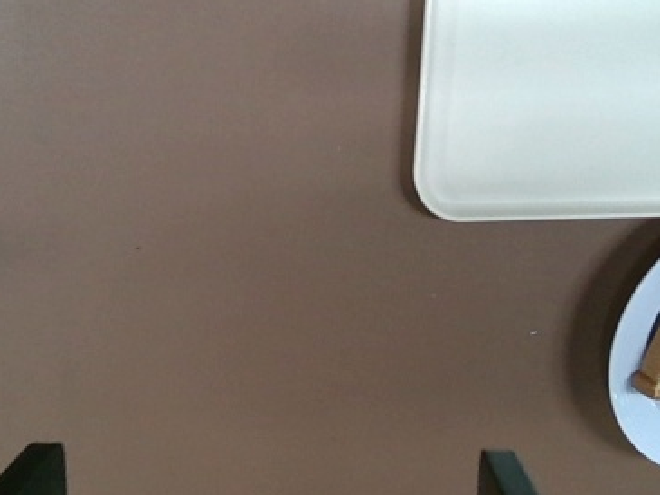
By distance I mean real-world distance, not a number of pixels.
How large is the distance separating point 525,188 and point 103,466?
0.343 m

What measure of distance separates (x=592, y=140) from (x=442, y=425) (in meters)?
0.228

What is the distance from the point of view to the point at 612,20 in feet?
1.438

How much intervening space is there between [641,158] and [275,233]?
252mm

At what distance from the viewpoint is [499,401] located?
0.522 m

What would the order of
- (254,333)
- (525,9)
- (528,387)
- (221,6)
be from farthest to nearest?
(528,387) > (254,333) > (525,9) > (221,6)

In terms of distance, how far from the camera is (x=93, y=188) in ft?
1.376

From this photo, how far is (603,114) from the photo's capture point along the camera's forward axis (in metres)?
0.459

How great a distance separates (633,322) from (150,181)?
13.13 inches

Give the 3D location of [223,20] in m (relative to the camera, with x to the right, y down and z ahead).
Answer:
(-0.062, -0.132, 0.400)

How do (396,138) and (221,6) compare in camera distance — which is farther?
(396,138)

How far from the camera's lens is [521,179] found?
46.4cm

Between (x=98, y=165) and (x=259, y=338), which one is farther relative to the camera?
(x=259, y=338)

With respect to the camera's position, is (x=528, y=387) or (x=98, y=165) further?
(x=528, y=387)

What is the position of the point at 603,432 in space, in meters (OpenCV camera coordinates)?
(0.210, 0.143, 0.548)

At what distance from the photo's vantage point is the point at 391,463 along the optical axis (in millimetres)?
523

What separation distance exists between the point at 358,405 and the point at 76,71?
0.952ft

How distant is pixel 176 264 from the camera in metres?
0.444

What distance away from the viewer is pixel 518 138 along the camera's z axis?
454mm

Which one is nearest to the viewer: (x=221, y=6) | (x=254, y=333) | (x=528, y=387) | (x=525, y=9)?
(x=221, y=6)

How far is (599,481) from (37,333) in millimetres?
437

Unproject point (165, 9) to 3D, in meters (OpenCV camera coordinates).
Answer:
(-0.094, -0.136, 0.393)

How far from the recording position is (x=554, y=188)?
0.471 meters
